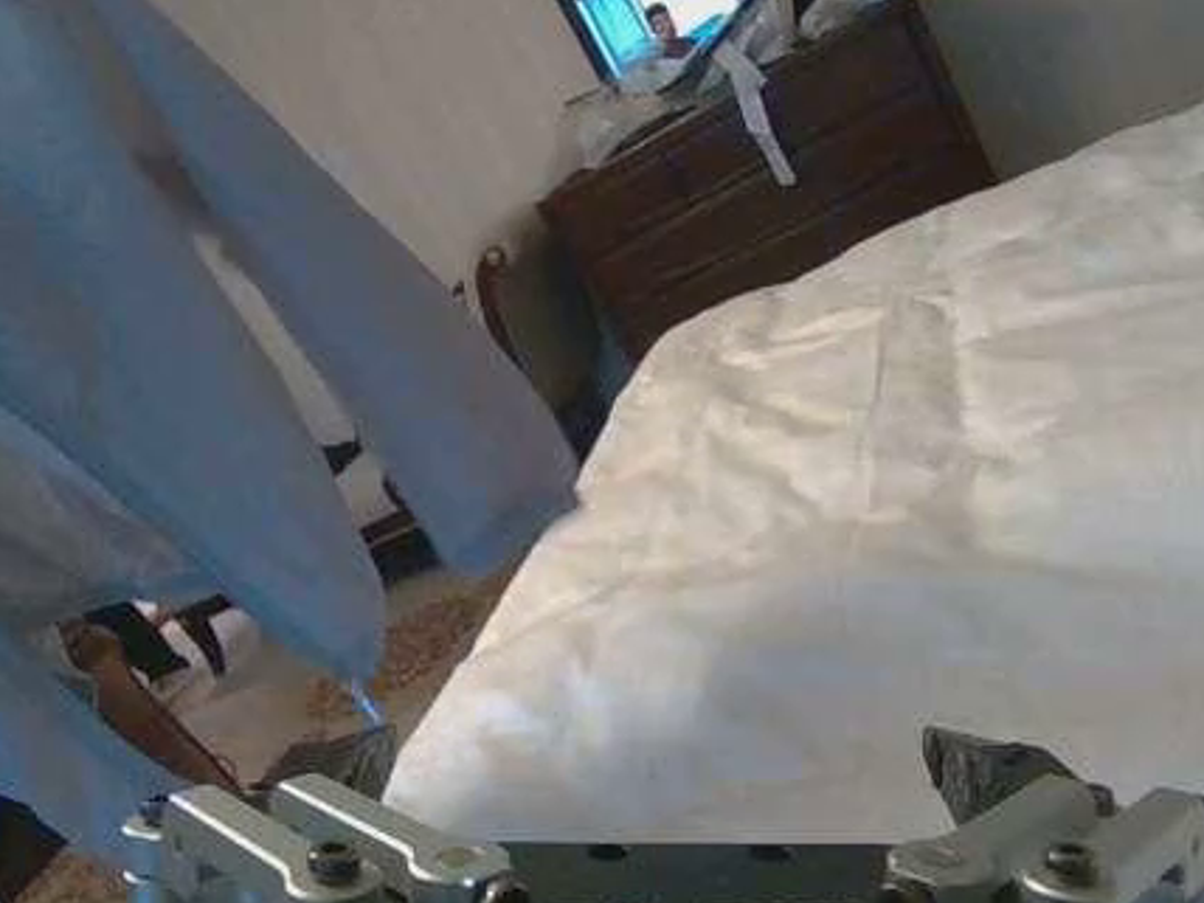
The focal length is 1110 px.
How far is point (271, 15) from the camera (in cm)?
370.0
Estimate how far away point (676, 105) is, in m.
3.117
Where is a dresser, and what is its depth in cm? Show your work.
Pixel: (682, 226)
Endpoints: (577, 270), (951, 86)
Apparent size = √((951 − 577)² + (270 − 86)²) = 417 px
Actual size ≈ 115.3 cm
Distance from the camera = focal length × actual size ÷ apparent size = 1110 × 115.3 ÷ 417 = 306.9 cm
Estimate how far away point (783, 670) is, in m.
0.698
